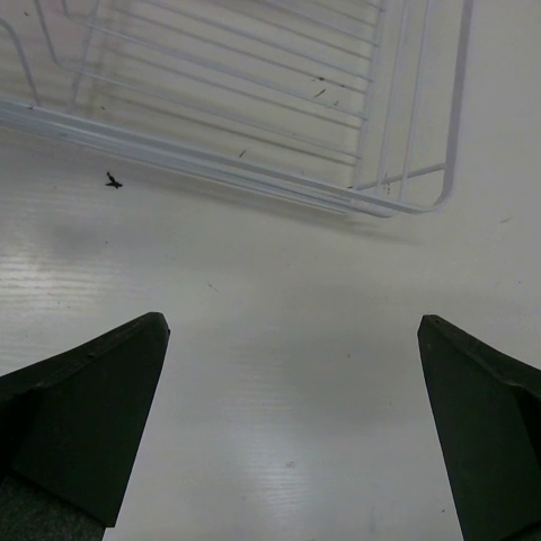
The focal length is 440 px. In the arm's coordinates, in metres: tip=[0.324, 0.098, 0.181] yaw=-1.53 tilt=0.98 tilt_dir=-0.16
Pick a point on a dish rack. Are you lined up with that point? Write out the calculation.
Dish rack: pixel (322, 104)
Where the gripper would land if it went straight down: (232, 312)
Offset right in the picture ≈ 0.062 m
Offset up in the picture ≈ 0.153 m
Picture right, in the arm's axes = (cos(yaw), sin(yaw)) = (cos(-1.53), sin(-1.53)) = (0.041, -0.999)
Picture up, in the arm's axes = (-sin(yaw), cos(yaw)) = (0.999, 0.041)
Move = offset right * picture right + offset up * picture up = 0.062 * (0.041, -0.999) + 0.153 * (0.999, 0.041) = (0.155, -0.056) m
New position = tip + move = (0.324, 0.098) + (0.155, -0.056) = (0.479, 0.042) m
Length of the move = sqrt(0.155^2 + (-0.056)^2) = 0.165 m
Lined up (within 0.02 m)? 0.165 >= 0.02, so no
